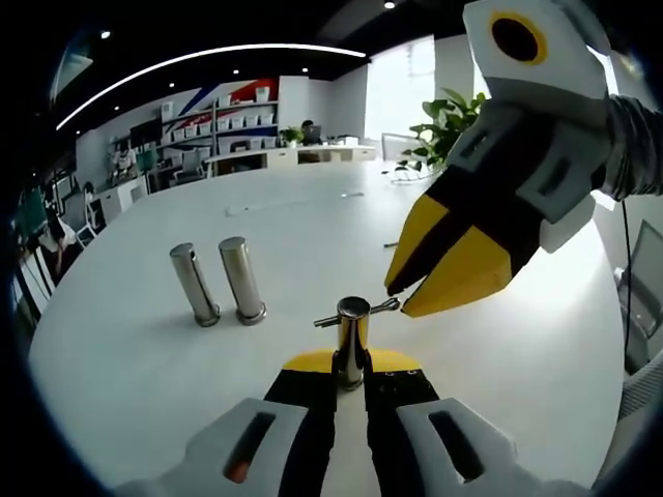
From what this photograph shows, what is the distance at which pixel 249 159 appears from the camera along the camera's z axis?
160.75 inches

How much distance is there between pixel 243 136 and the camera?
406.5 cm

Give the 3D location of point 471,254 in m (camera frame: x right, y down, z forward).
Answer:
(0.047, 0.000, 0.073)

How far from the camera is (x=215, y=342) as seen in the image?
0.441 ft

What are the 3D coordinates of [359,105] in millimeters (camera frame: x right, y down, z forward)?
(301, -3094, 3838)

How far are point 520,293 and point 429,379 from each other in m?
0.16

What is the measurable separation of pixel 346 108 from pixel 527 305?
5.30m

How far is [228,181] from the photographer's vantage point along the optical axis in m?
0.67

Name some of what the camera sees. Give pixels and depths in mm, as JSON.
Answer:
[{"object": "upright metal pin", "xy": [352, 333], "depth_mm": 89}, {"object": "cotter pin", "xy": [357, 314], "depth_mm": 87}]

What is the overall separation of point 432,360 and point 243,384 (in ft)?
0.41

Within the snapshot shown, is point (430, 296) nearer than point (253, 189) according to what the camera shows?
Yes

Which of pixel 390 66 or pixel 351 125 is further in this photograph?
pixel 351 125

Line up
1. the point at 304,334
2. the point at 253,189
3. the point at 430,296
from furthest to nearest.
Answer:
the point at 253,189 → the point at 304,334 → the point at 430,296

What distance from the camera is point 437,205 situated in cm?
9.2

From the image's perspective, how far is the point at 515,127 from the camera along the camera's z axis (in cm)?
7.3

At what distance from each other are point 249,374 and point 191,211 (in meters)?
0.43

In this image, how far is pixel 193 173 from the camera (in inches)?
135.49

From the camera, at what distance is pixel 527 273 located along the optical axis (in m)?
0.22
